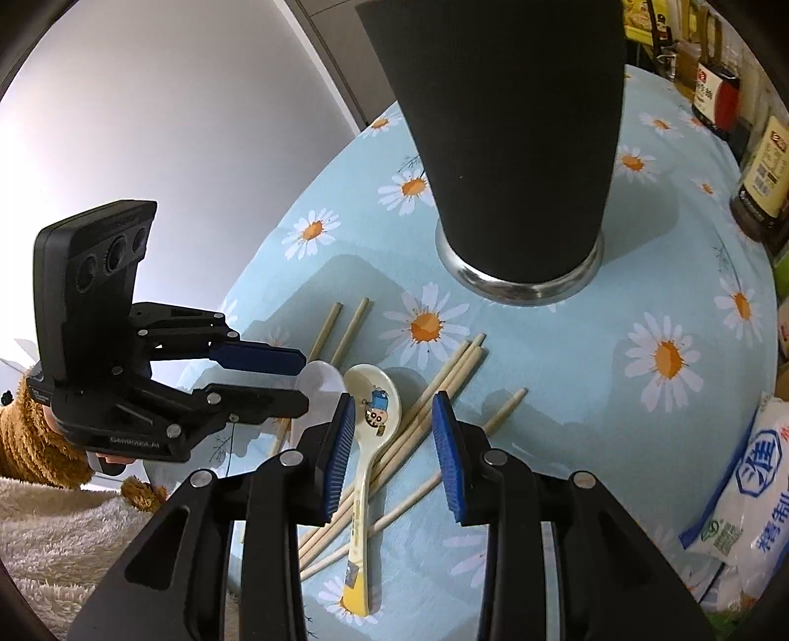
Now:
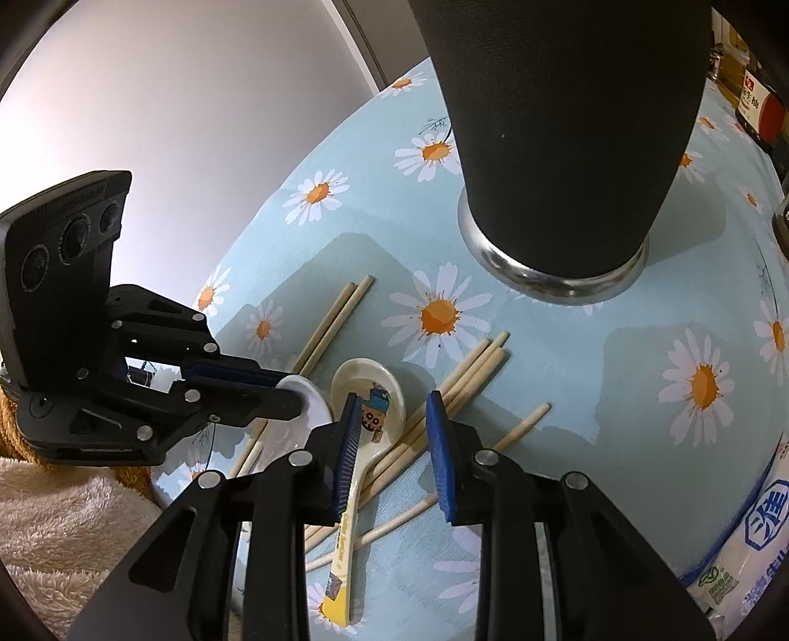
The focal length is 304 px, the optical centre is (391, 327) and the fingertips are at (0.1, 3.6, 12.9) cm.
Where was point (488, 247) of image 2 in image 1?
[463, 266]
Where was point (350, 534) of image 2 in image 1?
[363, 521]
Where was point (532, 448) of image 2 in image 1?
[513, 430]
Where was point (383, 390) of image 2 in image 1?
[382, 391]
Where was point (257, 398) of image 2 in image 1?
[269, 398]
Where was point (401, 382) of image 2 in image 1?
[396, 383]
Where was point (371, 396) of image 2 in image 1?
[373, 397]
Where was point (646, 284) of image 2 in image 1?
[605, 280]
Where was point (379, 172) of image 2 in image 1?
[366, 208]
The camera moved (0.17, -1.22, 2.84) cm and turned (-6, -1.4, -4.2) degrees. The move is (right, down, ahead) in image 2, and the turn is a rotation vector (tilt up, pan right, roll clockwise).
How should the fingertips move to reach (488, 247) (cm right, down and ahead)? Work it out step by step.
Same point in image 1: (463, 266)
Lens distortion: too large to triangulate
Estimated depth ≈ 14.9 cm
Right of the camera ≈ 5.1 cm
Down from the camera ≈ -4.2 cm
From the fingertips = (right, down, depth) − fingertips = (5.1, -4.2, 14.9) − (0.1, 3.6, 12.9) = (5.0, -7.8, 2.0) cm
Between the fingers? no
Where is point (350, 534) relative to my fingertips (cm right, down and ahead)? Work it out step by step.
Same point in image 1: (363, 521)
Lens distortion: too large to triangulate
Estimated depth ≈ 12.1 cm
Right of the camera ≈ -2.0 cm
Down from the camera ≈ 10.0 cm
From the fingertips = (right, down, depth) − fingertips = (-2.0, 10.0, 12.1) − (0.1, 3.6, 12.9) = (-2.1, 6.4, -0.8) cm
Between the fingers? no
